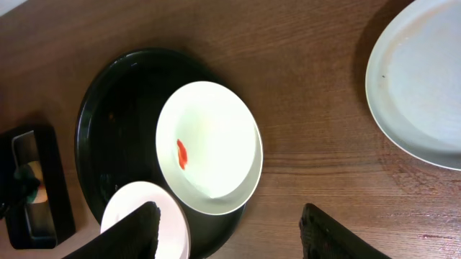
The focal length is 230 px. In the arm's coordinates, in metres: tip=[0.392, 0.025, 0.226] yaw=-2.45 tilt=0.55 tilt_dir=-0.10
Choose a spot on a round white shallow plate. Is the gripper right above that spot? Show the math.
Round white shallow plate: at (413, 69)
Going straight down, the gripper lands at: (298, 147)
Offset right in the picture ≈ 0.122 m
Offset up in the picture ≈ 0.094 m
Picture right, in the arm's axes = (cos(yaw), sin(yaw)) = (cos(-2.45), sin(-2.45)) = (-0.770, -0.638)
Picture up, in the arm's axes = (-sin(yaw), cos(yaw)) = (0.638, -0.770)
Move = offset right × picture right + offset up × picture up = 0.122 × (-0.770, -0.638) + 0.094 × (0.638, -0.770) = (-0.034, -0.150) m
Target = tip + move = (0.392, 0.025) + (-0.034, -0.150) = (0.358, -0.125) m
Length of the move = √((-0.034)² + (-0.150)²) = 0.154 m
Lined up (within 0.02 m)? 0.154 ≥ 0.02, so no
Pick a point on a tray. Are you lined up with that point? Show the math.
Tray: at (132, 88)
Going straight down, the gripper lands at: (298, 147)
Offset right in the picture ≈ -0.288 m
Offset up in the picture ≈ 0.089 m
Picture right, in the arm's axes = (cos(yaw), sin(yaw)) = (cos(-2.45), sin(-2.45)) = (-0.770, -0.638)
Picture up, in the arm's axes = (-sin(yaw), cos(yaw)) = (0.638, -0.770)
Move = offset right × picture right + offset up × picture up = -0.288 × (-0.770, -0.638) + 0.089 × (0.638, -0.770) = (0.279, 0.115) m
Target = tip + move = (0.392, 0.025) + (0.279, 0.115) = (0.671, 0.140) m
Length of the move = √(0.279² + 0.115²) = 0.302 m
Lined up (within 0.02 m)? 0.302 ≥ 0.02, so no
